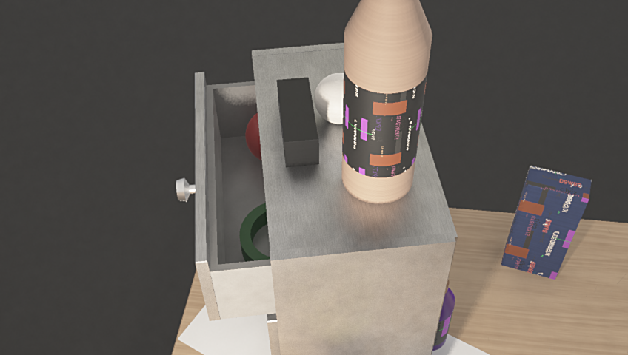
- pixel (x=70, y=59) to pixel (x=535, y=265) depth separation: 152 cm.
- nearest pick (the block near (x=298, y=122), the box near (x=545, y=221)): The block.
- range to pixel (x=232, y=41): 269 cm.
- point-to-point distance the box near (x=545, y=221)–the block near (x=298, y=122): 47 cm.
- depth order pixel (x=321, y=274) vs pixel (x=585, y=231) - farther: Pixel (x=585, y=231).
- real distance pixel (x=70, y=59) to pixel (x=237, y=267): 216 cm.
